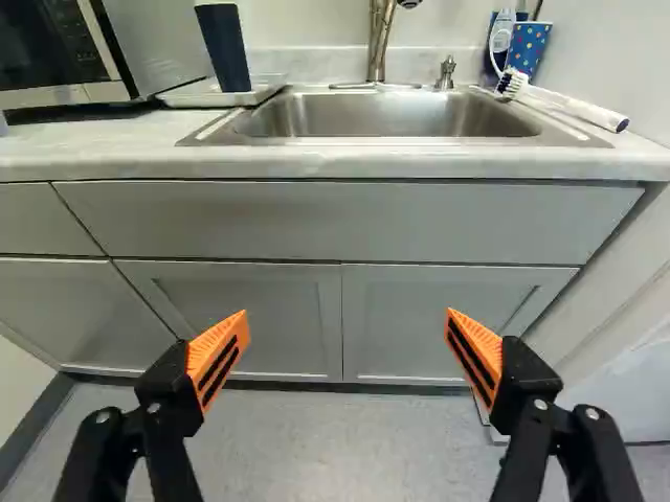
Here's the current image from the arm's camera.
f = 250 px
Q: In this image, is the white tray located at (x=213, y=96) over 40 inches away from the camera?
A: No
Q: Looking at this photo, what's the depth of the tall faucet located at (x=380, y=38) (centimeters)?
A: Roughly 64 centimeters from the viewpoint.
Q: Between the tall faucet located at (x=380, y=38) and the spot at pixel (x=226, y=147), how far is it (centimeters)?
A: I'd say 55 centimeters.
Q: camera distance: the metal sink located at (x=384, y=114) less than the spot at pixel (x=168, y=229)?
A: No
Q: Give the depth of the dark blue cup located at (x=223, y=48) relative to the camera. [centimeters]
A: It's about 52 centimeters away.
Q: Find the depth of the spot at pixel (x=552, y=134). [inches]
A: Approximately 15 inches.
